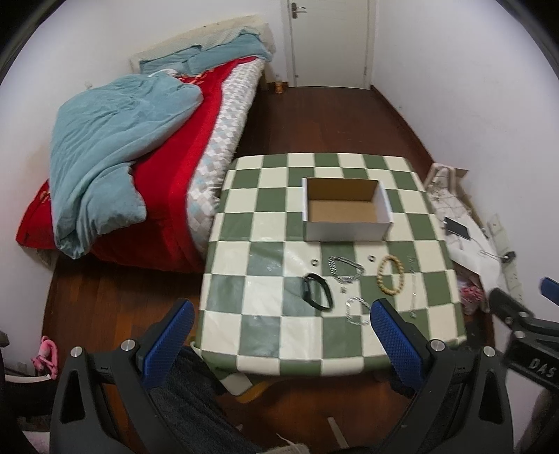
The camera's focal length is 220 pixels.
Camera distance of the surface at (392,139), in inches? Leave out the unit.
52.5
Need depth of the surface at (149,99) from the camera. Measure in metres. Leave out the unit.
0.657
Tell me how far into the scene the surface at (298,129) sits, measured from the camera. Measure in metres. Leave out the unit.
1.435
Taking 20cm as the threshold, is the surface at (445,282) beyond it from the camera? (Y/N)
Y
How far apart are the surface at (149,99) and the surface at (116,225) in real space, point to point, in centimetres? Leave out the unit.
61.5
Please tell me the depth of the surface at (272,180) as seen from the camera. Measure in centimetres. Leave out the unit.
55.2
